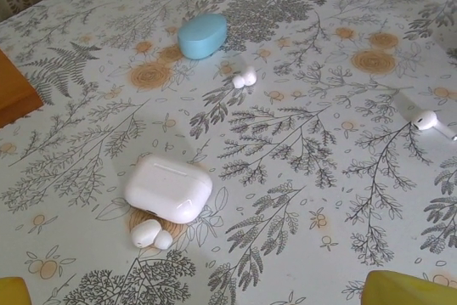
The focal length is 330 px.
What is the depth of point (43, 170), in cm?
27.5
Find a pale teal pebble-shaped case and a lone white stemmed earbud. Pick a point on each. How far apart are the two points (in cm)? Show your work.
Pale teal pebble-shaped case: pixel (203, 36), depth ~ 33.4 cm
Lone white stemmed earbud: pixel (426, 120), depth ~ 25.4 cm
Offset across the image ~ 19.6 cm
Depth offset = 33.4 - 25.4 = 8.0 cm
Distance = sqrt(offset across the image**2 + depth offset**2) = sqrt(19.6**2 + 8.0**2) = 21.2 cm
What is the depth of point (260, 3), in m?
0.413
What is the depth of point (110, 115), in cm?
30.8
